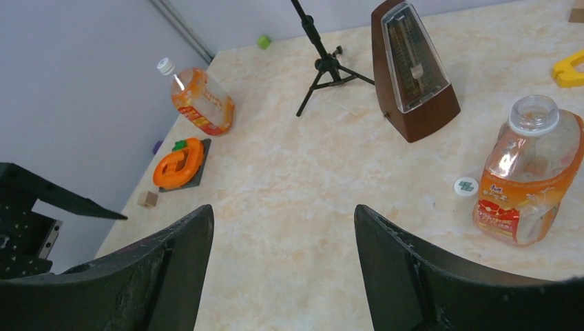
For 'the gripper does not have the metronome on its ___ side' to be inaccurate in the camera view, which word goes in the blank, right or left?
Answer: Right.
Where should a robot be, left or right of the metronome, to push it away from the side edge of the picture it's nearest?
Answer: Right.
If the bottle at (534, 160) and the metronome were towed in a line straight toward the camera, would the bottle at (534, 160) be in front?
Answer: Yes.
